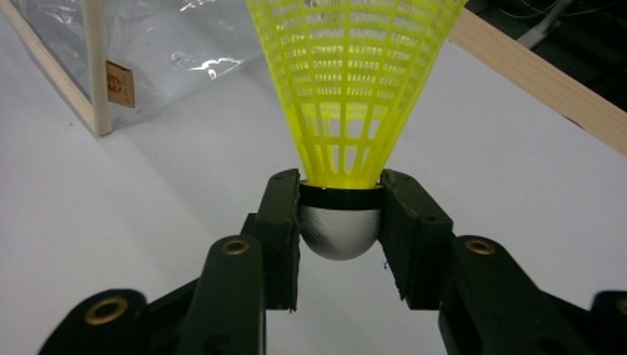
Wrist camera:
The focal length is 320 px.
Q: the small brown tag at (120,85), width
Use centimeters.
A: About 1.8 cm, judging by the image.
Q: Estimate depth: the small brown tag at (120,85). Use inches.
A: 8.7 in or so.
